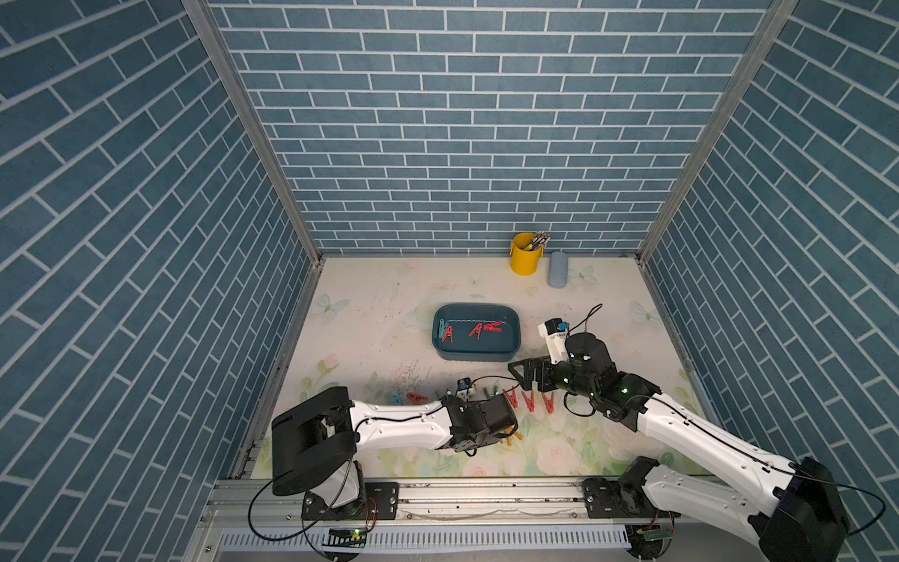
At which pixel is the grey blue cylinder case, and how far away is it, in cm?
(558, 262), 119.1 cm
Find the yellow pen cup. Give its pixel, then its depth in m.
(524, 263), 1.166 m
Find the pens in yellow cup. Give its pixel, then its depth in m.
(541, 240), 1.047 m
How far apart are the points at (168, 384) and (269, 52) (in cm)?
73.5
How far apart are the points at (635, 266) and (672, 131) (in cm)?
45.8
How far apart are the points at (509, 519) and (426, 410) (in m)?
0.38
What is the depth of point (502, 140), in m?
0.94
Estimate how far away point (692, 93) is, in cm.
85.2
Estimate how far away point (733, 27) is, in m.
0.75
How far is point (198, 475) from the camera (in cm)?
72.2
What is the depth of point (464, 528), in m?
0.73
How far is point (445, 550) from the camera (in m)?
0.70
